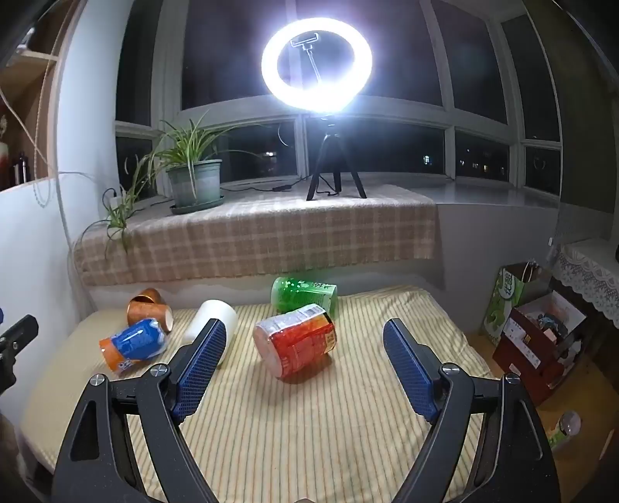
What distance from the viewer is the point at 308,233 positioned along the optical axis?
46.1 centimetres

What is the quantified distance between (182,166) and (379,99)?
109.1 cm

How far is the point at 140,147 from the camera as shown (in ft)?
2.768

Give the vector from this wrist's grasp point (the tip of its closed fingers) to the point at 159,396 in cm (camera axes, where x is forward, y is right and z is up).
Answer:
(-7.3, -4.8, -0.9)

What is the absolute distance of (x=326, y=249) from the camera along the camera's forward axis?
1.560 feet

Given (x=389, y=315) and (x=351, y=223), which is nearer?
(x=389, y=315)

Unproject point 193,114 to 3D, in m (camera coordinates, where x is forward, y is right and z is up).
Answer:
(0.960, -0.570, 0.726)

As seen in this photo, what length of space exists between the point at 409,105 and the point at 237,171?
3.374ft

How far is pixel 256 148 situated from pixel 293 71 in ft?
1.508

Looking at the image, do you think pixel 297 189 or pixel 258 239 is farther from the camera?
pixel 297 189

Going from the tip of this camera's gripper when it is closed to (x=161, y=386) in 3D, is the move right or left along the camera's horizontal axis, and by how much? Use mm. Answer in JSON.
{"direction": "left", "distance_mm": 51}

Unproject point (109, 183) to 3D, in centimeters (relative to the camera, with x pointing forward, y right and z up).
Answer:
(58.8, -67.8, 25.4)

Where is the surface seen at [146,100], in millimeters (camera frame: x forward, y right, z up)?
(815, -817, 801)

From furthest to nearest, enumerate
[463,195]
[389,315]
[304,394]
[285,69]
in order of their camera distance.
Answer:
1. [285,69]
2. [463,195]
3. [389,315]
4. [304,394]

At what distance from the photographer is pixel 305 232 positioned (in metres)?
0.460

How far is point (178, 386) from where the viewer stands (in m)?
0.066

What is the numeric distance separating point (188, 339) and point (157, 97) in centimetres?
124.9

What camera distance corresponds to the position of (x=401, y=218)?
463mm

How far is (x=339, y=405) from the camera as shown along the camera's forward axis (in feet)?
0.841

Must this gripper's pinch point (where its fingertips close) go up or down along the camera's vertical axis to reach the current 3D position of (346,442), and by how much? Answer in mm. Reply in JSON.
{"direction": "down", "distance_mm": 172}

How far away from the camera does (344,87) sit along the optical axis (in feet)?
1.378

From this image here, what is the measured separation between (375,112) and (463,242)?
0.921m

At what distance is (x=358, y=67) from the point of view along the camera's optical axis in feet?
1.279

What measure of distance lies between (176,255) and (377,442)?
487 mm

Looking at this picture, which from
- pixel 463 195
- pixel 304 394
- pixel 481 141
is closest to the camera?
pixel 304 394

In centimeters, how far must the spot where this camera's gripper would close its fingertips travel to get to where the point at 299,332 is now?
17.7

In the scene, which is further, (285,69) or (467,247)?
(285,69)
